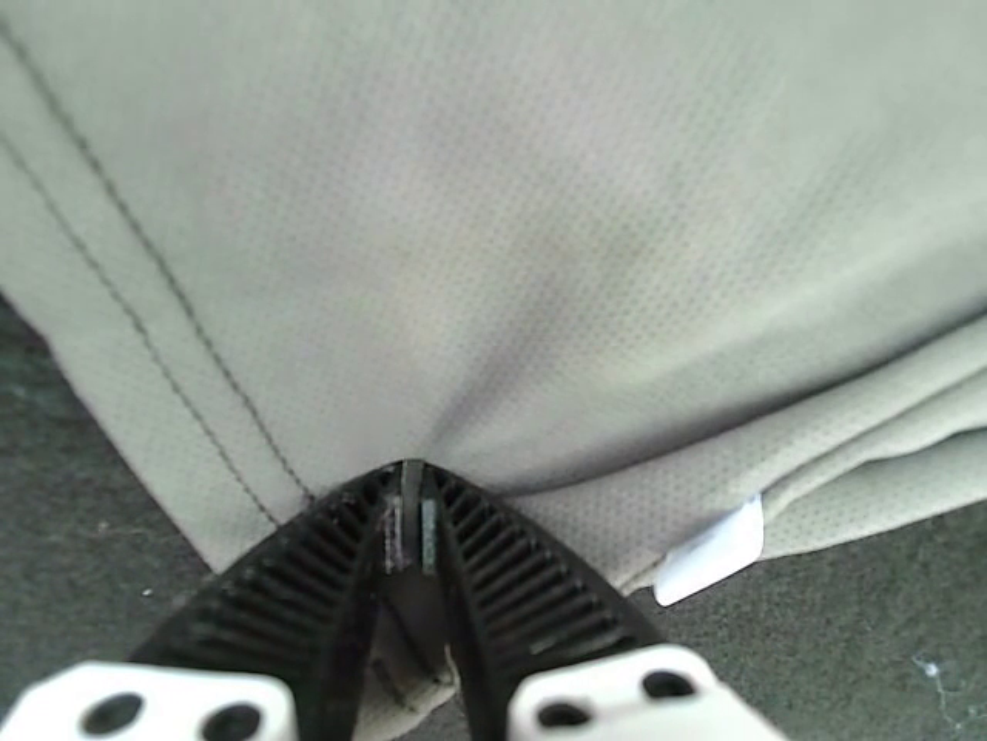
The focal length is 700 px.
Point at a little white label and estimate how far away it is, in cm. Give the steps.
Pixel: (713, 550)
Opposite edges: (654, 595), (764, 522)
Span in pixels = √((764 - 654)² + (595 - 522)²) = 132 px
Actual span ≈ 3.1 cm
Depth = focal length × actual span / span in pixels = 700 × 3.1 / 132 = 16.4 cm
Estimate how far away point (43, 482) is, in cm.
14.0
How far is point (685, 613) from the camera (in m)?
0.177
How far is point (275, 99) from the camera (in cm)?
12.7
